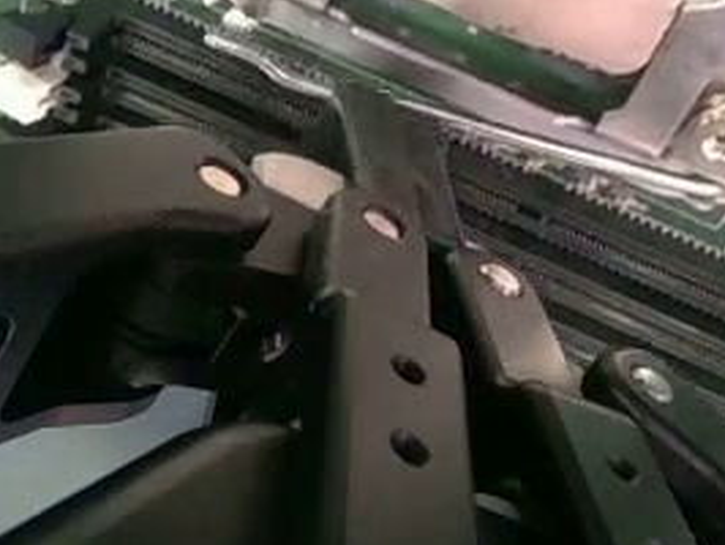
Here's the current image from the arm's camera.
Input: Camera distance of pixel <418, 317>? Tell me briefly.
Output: Around 11.0 cm.
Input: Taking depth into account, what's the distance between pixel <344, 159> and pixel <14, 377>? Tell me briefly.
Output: It's about 5.9 cm.
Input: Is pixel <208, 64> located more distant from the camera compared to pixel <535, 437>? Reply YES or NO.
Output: YES
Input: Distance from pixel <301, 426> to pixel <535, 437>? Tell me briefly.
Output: Best guess: 2.4 cm.
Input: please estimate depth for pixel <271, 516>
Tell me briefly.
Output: Estimated at 8.3 cm.
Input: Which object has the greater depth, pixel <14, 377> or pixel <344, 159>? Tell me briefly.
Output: The farther one is pixel <344, 159>.
